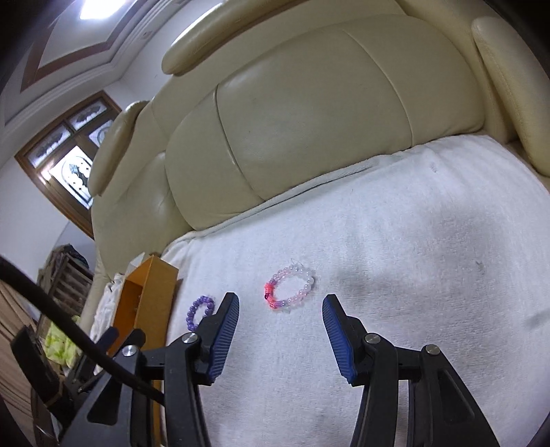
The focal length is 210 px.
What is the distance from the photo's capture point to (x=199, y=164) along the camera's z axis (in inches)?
14.88

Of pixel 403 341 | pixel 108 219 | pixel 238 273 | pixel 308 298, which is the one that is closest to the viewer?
pixel 403 341

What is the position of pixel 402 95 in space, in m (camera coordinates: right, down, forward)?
(0.181, -0.213, 0.211)

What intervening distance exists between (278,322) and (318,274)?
65 millimetres

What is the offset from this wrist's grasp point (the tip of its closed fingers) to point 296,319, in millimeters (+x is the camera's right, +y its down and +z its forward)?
(17, 39, 68)

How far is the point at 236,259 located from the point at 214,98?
12.14 inches

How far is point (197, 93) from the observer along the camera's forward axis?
40.2 centimetres

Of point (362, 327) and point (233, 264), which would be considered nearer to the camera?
point (362, 327)

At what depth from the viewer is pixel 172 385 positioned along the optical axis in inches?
1.99

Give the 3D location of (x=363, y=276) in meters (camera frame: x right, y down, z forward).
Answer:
(0.081, 0.032, 0.186)

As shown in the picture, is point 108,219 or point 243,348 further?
point 108,219

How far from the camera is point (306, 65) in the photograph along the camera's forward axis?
240 mm

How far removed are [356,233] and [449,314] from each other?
0.425ft

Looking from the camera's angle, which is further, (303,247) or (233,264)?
(233,264)

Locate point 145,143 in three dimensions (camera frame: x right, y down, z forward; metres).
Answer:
(-0.427, -0.319, 0.530)

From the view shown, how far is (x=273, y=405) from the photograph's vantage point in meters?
0.151

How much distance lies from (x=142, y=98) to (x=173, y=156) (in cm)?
469.1

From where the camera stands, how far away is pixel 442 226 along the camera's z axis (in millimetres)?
158

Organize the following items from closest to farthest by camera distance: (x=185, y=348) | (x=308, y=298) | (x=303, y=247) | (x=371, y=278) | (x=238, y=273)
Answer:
(x=185, y=348)
(x=371, y=278)
(x=308, y=298)
(x=303, y=247)
(x=238, y=273)

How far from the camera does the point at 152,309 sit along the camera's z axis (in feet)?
0.985

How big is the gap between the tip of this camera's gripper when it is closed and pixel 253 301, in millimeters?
120

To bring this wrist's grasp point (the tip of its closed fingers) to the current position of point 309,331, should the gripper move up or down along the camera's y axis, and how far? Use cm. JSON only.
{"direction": "down", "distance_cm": 4.7}

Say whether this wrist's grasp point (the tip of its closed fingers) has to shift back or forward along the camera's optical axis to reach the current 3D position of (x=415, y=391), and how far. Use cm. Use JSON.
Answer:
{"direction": "back", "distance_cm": 7.6}

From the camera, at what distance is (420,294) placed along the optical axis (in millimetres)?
141

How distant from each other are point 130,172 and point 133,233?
0.235 metres

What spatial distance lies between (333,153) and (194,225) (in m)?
0.345

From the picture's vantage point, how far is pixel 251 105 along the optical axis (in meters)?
0.291
